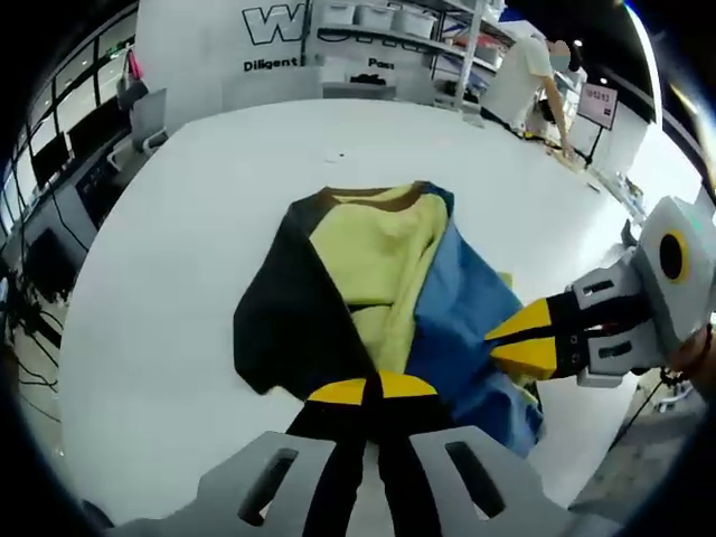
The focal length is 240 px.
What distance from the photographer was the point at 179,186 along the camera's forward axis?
0.973 feet

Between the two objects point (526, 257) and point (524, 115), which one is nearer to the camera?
point (526, 257)

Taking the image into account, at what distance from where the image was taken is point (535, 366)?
10.0cm

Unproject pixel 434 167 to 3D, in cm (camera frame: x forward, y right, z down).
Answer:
(39.5, 13.0, -18.7)

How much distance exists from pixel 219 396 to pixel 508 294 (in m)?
0.258

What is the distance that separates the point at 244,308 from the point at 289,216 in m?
0.111

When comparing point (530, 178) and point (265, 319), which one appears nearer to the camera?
point (265, 319)

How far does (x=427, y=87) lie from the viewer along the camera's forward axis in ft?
5.153

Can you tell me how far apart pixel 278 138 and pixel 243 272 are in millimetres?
364

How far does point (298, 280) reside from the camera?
0.576 feet

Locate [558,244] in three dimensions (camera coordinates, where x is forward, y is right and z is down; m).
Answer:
(0.306, 0.337, -0.042)

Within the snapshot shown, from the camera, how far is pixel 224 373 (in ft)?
0.478

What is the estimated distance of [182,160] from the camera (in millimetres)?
363

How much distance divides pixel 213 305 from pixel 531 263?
1.224 feet

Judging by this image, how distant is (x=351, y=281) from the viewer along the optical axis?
19.2 cm

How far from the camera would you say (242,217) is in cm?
25.5

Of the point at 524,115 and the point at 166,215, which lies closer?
the point at 166,215

